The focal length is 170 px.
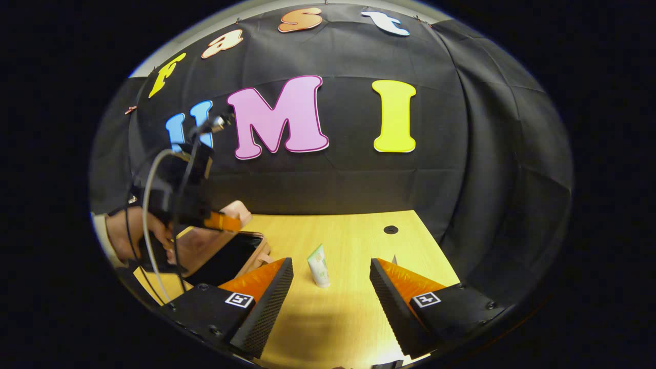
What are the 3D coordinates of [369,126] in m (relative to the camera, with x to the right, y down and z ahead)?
(0.144, -0.253, 0.524)

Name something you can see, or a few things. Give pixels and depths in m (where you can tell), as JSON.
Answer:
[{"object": "grey cable", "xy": [145, 215]}, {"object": "suitcase lid", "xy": [197, 246]}, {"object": "white tube", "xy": [319, 265], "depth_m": 0.318}, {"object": "black cloth wall", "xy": [333, 179], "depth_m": 0.631}]

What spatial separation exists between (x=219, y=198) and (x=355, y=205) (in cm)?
66.8

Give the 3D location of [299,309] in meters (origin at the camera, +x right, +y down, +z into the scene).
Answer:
(-0.070, 0.319, 0.285)

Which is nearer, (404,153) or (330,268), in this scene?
(330,268)

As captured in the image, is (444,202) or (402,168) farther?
(444,202)

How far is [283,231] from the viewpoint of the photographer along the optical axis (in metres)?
0.63

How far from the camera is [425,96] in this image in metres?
0.46

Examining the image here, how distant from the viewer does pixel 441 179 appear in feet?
2.01

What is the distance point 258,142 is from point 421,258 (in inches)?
28.02

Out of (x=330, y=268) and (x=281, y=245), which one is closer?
(x=330, y=268)

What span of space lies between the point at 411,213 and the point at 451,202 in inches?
9.56

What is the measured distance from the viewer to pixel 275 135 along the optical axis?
0.53 meters

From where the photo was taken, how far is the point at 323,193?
0.67 m

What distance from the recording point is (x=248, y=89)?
44.2 centimetres

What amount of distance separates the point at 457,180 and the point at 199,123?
47.20 inches

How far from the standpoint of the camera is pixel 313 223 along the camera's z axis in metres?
0.69

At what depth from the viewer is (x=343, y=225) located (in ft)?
2.15
